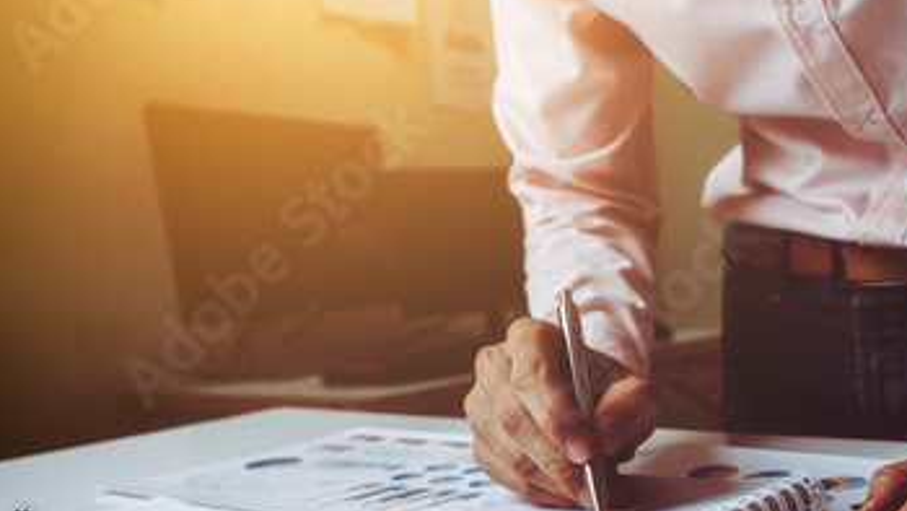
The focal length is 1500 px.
Question: Tell me which of the white paper document at (x=332, y=475) and the silver pen sits nearer to the lens.
[A] the white paper document
[B] the silver pen
Answer: [B]

Question: i need the depth for the computer monitor
[A] 1078mm
[B] 1978mm
Answer: [B]

